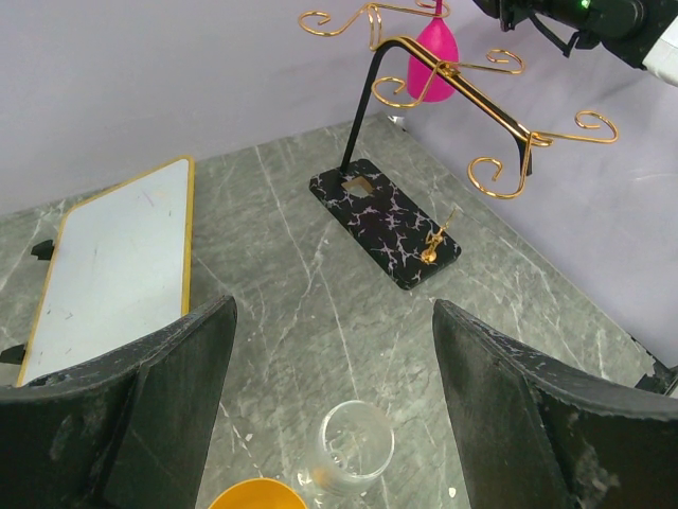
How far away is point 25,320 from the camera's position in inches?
19.54

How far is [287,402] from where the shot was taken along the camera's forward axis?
502 mm

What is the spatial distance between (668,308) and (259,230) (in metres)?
0.67

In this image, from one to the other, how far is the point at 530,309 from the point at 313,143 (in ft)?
1.63

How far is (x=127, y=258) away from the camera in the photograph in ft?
1.54

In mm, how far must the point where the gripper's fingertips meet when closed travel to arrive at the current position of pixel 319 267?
486

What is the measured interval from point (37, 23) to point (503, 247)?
733mm

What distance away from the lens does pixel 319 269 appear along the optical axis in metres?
0.63

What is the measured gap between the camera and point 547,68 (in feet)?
2.19

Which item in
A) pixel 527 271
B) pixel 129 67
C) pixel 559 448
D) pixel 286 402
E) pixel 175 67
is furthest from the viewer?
pixel 527 271

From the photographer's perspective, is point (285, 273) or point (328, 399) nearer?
point (328, 399)

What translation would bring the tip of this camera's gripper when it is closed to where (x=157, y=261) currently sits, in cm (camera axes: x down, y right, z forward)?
(-1.4, -19.7, 29.8)

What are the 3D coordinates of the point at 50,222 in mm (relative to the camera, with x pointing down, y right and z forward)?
(-50, -411, 586)

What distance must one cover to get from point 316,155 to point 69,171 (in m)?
0.41

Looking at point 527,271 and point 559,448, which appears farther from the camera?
point 527,271

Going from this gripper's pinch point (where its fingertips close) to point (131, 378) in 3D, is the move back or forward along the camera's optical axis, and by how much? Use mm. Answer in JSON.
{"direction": "back", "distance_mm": 69}

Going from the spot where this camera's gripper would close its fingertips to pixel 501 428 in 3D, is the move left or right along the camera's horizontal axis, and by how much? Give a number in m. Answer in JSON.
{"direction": "right", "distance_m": 0.034}

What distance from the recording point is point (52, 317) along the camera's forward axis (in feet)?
1.53

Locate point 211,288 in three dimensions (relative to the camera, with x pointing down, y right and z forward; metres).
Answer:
(0.044, -0.175, 0.575)

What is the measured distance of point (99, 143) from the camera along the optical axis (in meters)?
0.59

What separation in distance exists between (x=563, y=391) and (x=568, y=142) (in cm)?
73.7

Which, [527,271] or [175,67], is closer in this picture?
[175,67]

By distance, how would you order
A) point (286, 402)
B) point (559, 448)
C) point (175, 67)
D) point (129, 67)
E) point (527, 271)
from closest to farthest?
1. point (559, 448)
2. point (286, 402)
3. point (129, 67)
4. point (175, 67)
5. point (527, 271)

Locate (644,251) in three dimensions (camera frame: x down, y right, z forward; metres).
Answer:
(-0.009, 0.489, 0.653)

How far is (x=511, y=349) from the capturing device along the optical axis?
0.317ft

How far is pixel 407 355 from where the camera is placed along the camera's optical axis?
0.57 m

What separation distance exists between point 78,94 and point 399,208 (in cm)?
49.8
